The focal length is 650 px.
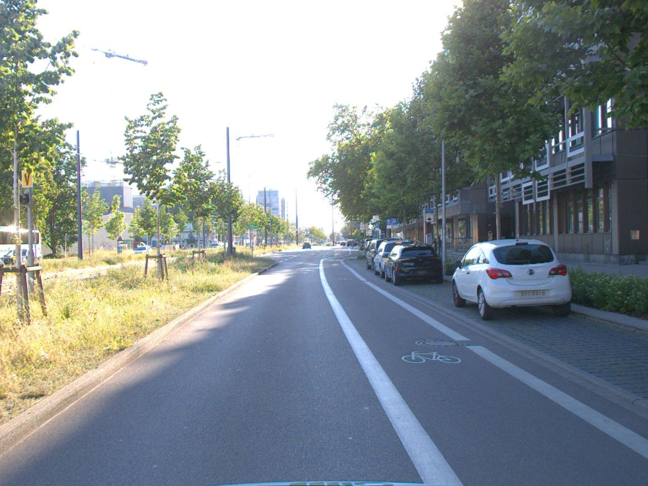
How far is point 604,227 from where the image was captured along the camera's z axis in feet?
95.4

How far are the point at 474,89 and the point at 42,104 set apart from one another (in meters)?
14.2

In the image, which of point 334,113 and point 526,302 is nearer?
point 526,302

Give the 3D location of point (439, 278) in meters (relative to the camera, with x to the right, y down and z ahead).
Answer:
(4.16, 1.23, 23.79)

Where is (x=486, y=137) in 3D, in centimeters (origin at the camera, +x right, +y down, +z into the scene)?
(525, -325, 2124)

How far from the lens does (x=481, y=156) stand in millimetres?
21811

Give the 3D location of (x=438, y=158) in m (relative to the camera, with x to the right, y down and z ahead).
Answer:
(5.13, -3.64, 29.54)

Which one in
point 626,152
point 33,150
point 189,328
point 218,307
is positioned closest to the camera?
point 33,150

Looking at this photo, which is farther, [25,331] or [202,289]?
[202,289]

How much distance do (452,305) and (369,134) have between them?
63.4 metres

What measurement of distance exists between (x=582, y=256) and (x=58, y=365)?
28.8 metres

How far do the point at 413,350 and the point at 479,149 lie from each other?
12.3 m

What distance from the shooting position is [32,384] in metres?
6.80

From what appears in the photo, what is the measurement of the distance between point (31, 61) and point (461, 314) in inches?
373

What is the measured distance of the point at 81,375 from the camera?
723 cm

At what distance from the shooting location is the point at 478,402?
21.4 feet

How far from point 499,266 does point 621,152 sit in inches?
704

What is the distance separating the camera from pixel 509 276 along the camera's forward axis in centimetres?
1242

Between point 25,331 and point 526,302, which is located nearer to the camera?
point 25,331

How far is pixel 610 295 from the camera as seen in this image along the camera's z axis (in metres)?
13.1

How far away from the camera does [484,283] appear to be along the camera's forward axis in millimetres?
12872

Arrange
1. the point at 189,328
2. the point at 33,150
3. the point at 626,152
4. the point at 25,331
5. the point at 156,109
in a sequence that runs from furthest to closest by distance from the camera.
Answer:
1. the point at 626,152
2. the point at 156,109
3. the point at 189,328
4. the point at 33,150
5. the point at 25,331

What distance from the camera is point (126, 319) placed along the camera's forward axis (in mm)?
11957
